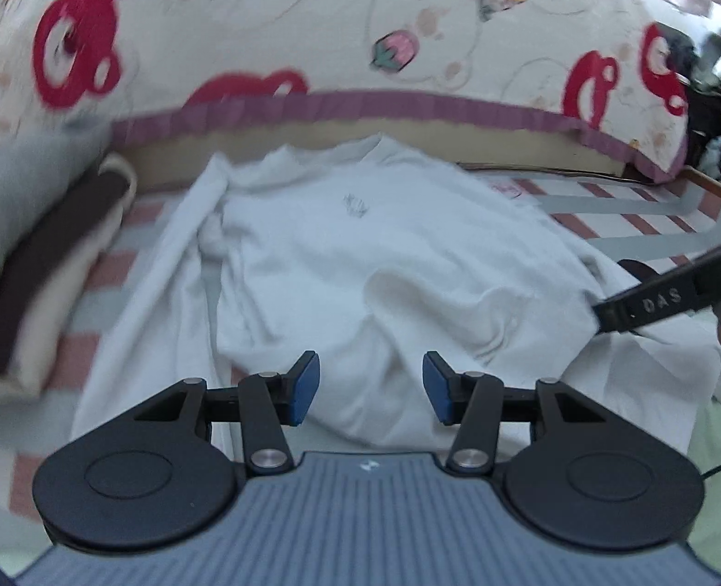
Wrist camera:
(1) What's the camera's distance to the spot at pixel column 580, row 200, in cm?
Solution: 49.2
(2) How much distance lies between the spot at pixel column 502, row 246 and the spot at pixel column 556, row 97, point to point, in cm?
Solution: 41.8
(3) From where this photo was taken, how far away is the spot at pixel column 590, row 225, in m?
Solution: 0.419
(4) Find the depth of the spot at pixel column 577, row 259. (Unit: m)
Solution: 0.306
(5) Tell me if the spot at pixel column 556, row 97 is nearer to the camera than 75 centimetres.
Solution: Yes
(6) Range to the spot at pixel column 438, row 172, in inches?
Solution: 18.5
